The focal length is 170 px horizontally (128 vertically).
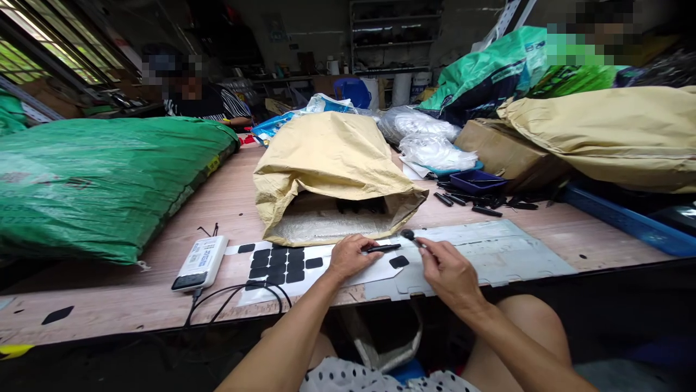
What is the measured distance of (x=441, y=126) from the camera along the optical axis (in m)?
0.710

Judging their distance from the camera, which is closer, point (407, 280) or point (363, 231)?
point (407, 280)

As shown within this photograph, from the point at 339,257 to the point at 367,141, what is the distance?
41.2 centimetres

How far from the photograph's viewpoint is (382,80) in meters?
3.182

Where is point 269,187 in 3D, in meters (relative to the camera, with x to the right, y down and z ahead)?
(-0.211, -0.027, 0.442)

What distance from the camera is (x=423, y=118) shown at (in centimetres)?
73.3

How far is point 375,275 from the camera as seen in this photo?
35.4 centimetres

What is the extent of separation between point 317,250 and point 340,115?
1.849ft

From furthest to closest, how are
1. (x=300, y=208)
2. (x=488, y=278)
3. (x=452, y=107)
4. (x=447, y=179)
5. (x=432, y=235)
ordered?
(x=452, y=107) → (x=447, y=179) → (x=300, y=208) → (x=432, y=235) → (x=488, y=278)

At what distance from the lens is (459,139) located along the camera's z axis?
0.706m

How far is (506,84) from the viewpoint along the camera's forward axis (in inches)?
23.20

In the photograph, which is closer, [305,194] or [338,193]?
[338,193]

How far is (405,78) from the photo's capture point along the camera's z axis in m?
3.143

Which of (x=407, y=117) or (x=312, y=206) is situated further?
(x=407, y=117)

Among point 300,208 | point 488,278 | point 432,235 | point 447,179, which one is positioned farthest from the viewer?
point 447,179

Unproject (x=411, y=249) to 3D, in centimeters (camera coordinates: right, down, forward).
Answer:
(14.5, 17.0, 39.6)

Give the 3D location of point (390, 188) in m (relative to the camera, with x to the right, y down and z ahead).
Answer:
(0.089, -0.017, 0.370)

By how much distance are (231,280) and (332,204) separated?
336 millimetres

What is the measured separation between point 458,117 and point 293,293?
0.960 meters

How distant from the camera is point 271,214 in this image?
1.430ft

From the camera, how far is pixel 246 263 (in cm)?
40.1

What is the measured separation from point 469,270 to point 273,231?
43.8cm

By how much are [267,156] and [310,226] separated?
286 mm
